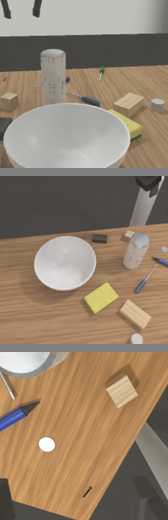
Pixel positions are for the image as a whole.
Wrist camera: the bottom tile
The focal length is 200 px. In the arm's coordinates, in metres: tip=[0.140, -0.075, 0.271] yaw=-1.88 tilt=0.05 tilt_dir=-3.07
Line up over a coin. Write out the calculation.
Coin: pixel (47, 444)
Going straight down, the gripper lands at: (79, 402)
Error right in the picture ≈ -0.051 m
Error up in the picture ≈ -0.061 m
Picture right, in the arm's axes = (cos(yaw), sin(yaw)) = (cos(-1.88), sin(-1.88)) = (-0.304, -0.953)
Picture up, in the arm's axes = (-sin(yaw), cos(yaw)) = (0.953, -0.304)
Move = error right * picture right + error up * picture up = -0.051 * (-0.304, -0.953) + (-0.061) * (0.953, -0.304) = (-0.043, 0.067) m
Target = tip + move = (0.140, -0.075) + (-0.043, 0.067) = (0.097, -0.008) m
Distance to move = sqrt((-0.043)^2 + 0.067^2) = 0.080 m
Already lined up (within 0.02 m)? 0.080 >= 0.02, so no
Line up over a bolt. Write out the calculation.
Bolt: pixel (87, 491)
Going straight down, the gripper lands at: (79, 402)
Error right in the picture ≈ 0.007 m
Error up in the picture ≈ -0.151 m
Picture right, in the arm's axes = (cos(yaw), sin(yaw)) = (cos(-1.88), sin(-1.88)) = (-0.304, -0.953)
Picture up, in the arm's axes = (-sin(yaw), cos(yaw)) = (0.953, -0.304)
Move = error right * picture right + error up * picture up = 0.007 * (-0.304, -0.953) + (-0.151) * (0.953, -0.304) = (-0.146, 0.039) m
Target = tip + move = (0.140, -0.075) + (-0.146, 0.039) = (-0.006, -0.036) m
Distance to move = sqrt((-0.146)^2 + 0.039^2) = 0.151 m
Already lined up (within 0.02 m)? 0.151 >= 0.02, so no
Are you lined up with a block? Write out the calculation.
Block: pixel (121, 390)
Going straight down, the gripper lands at: (79, 402)
Error right in the picture ≈ 0.051 m
Error up in the picture ≈ 0.020 m
Picture right, in the arm's axes = (cos(yaw), sin(yaw)) = (cos(-1.88), sin(-1.88)) = (-0.304, -0.953)
Picture up, in the arm's axes = (-sin(yaw), cos(yaw)) = (0.953, -0.304)
Move = error right * picture right + error up * picture up = 0.051 * (-0.304, -0.953) + 0.020 * (0.953, -0.304) = (0.004, -0.055) m
Target = tip + move = (0.140, -0.075) + (0.004, -0.055) = (0.144, -0.130) m
Distance to move = sqrt(0.004^2 + (-0.055)^2) = 0.055 m
Lined up (within 0.02 m)? 0.055 >= 0.02, so no
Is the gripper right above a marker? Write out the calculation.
Marker: pixel (5, 421)
Going straight down, the gripper lands at: (79, 402)
Error right in the picture ≈ -0.099 m
Error up in the picture ≈ -0.021 m
Picture right, in the arm's axes = (cos(yaw), sin(yaw)) = (cos(-1.88), sin(-1.88)) = (-0.304, -0.953)
Picture up, in the arm's axes = (-sin(yaw), cos(yaw)) = (0.953, -0.304)
Move = error right * picture right + error up * picture up = -0.099 * (-0.304, -0.953) + (-0.021) * (0.953, -0.304) = (0.010, 0.101) m
Target = tip + move = (0.140, -0.075) + (0.010, 0.101) = (0.150, 0.026) m
Distance to move = sqrt(0.010^2 + 0.101^2) = 0.101 m
Lined up (within 0.02 m)? 0.101 >= 0.02, so no
